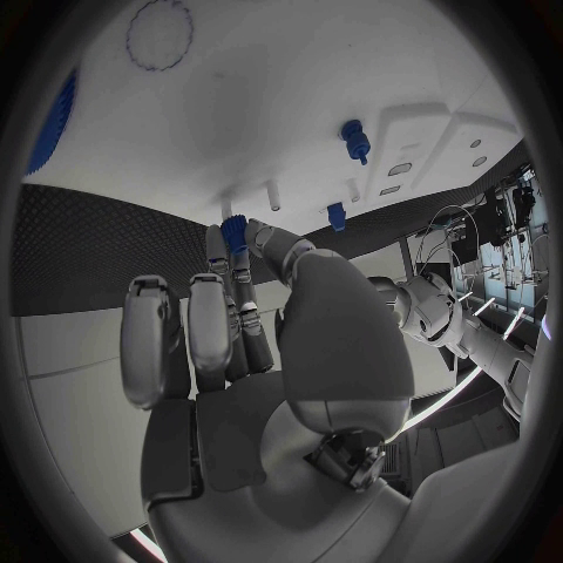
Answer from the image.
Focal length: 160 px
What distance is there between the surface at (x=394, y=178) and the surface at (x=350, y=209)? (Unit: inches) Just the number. 3.1
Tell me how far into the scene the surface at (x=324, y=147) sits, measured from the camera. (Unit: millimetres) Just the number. 90
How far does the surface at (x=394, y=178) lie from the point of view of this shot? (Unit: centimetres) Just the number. 12.2
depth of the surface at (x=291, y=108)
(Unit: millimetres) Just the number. 61
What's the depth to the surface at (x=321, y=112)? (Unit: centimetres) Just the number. 6.5
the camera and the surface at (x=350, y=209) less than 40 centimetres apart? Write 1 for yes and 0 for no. 1
